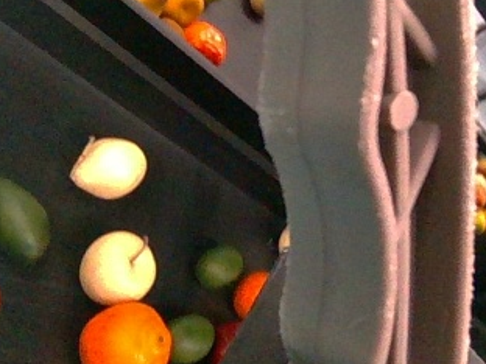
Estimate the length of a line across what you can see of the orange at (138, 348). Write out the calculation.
Actual size ≈ 9.0 cm
Opposite edges: (80, 348), (170, 348)
Size in pixels = 170 − 80 = 90 px
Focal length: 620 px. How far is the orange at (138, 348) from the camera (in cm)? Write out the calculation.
Depth = focal length × actual size ÷ size in pixels = 620 × 9.0 ÷ 90 = 62.0 cm
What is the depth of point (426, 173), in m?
0.068
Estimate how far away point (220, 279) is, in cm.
77.8
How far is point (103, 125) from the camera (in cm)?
78.4
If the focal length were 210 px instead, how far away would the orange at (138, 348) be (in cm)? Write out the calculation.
Depth = focal length × actual size ÷ size in pixels = 210 × 9.0 ÷ 90 = 21.0 cm
